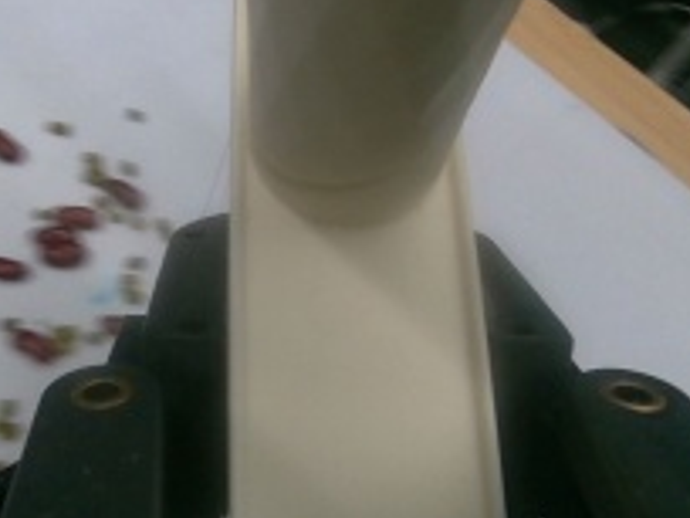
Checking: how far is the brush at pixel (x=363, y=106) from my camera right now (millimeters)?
79 mm.

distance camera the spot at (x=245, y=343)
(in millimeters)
80 mm.

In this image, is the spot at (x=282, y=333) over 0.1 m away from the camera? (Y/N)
N.

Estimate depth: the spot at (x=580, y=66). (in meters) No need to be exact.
0.44 m.

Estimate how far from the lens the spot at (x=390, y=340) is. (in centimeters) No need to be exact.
8 cm.

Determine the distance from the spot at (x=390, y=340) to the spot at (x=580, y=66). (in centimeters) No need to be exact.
40 cm.

